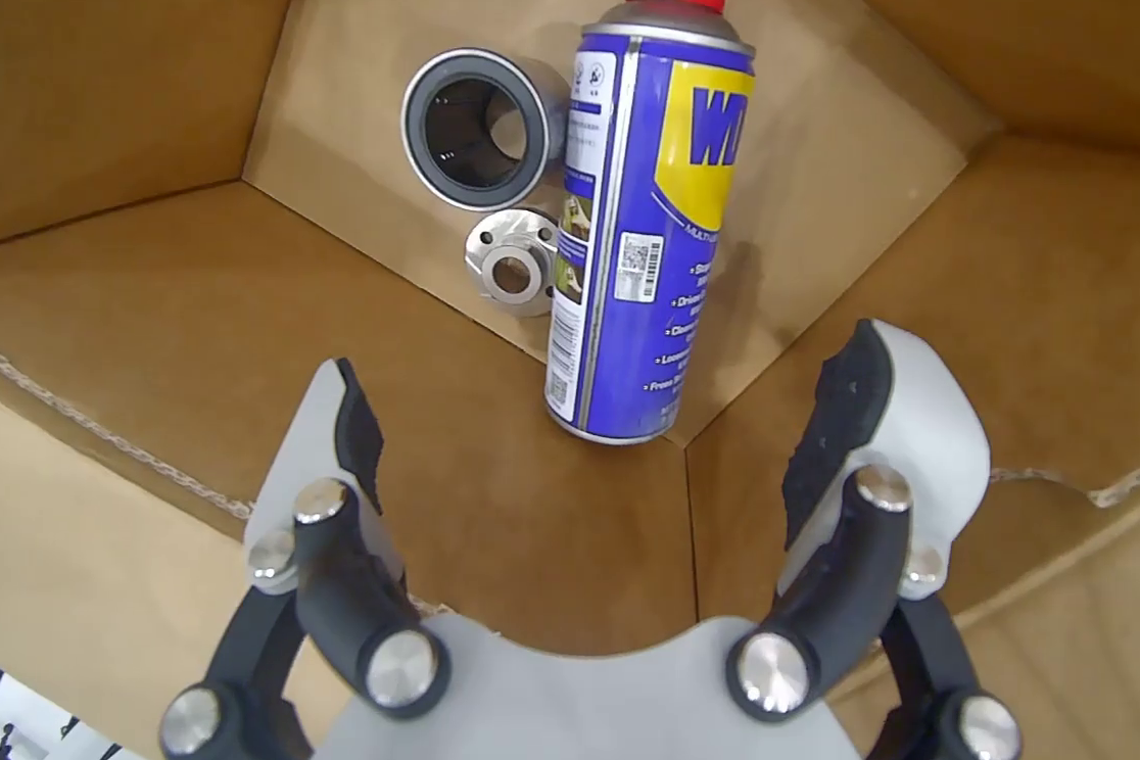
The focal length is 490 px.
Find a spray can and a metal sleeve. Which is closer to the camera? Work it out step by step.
Spray can: at (647, 225), depth ≈ 17.0 cm
Metal sleeve: at (474, 126), depth ≈ 20.3 cm
Compare the depths: 17.0 < 20.3
Closer to the camera: spray can
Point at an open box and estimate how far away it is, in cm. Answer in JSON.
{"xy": [124, 302], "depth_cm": 16.1}
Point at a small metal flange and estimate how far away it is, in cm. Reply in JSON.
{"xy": [508, 264], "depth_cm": 23.9}
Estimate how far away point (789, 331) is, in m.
0.253
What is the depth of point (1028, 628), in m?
0.108
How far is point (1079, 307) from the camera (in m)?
0.128
